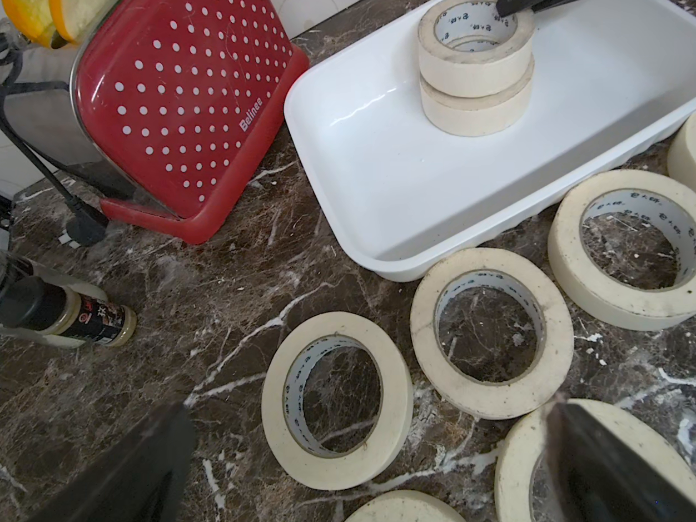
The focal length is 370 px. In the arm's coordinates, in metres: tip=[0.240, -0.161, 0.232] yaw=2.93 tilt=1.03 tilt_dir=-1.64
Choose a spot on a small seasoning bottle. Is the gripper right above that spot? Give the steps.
Small seasoning bottle: pixel (70, 320)
Going straight down, the gripper lands at: (437, 440)
Gap right in the image ≈ -0.308 m
Gap up in the image ≈ 0.088 m
Image right, in the arm's axes = (cos(yaw), sin(yaw)) = (cos(2.93), sin(2.93)) = (-0.978, 0.210)
Image up, in the arm's axes = (-sin(yaw), cos(yaw)) = (-0.210, -0.978)
Move = gap right × image right + gap up × image up = -0.308 × (-0.978, 0.210) + 0.088 × (-0.210, -0.978) = (0.283, -0.151) m
New position = tip + move = (0.240, -0.161) + (0.283, -0.151) = (0.523, -0.312) m
Length of the move = √(0.283² + (-0.151)²) = 0.321 m
Lined up (within 0.02 m)? 0.321 ≥ 0.02, so no
